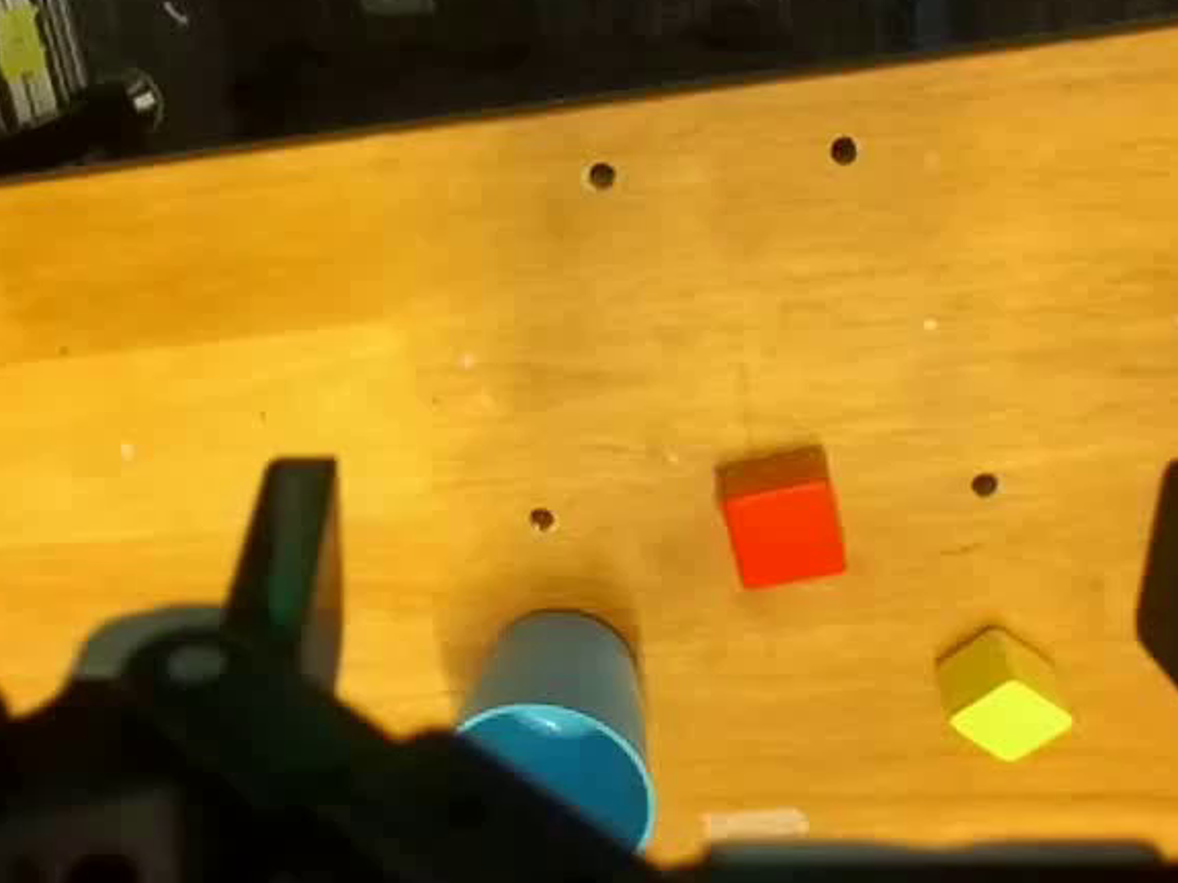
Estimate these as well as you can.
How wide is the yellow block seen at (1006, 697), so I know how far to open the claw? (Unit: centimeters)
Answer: Looks like 4.1cm.
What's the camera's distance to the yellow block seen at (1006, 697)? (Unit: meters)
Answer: Roughly 0.532m.
